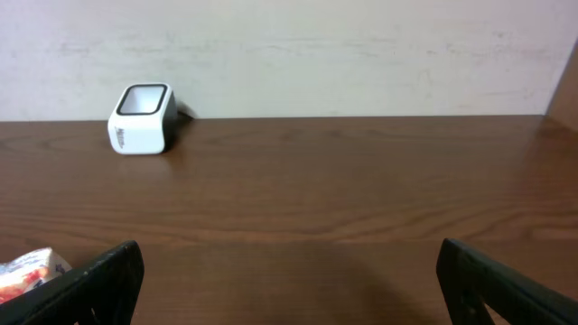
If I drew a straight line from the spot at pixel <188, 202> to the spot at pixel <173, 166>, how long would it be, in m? 0.098 meters
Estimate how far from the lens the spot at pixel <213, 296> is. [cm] 26.3 centimeters
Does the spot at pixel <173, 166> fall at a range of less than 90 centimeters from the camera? yes
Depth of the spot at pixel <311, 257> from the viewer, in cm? 29.7 centimeters
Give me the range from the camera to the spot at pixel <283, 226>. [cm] 33.6 centimeters
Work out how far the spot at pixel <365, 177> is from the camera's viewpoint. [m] 0.416 meters
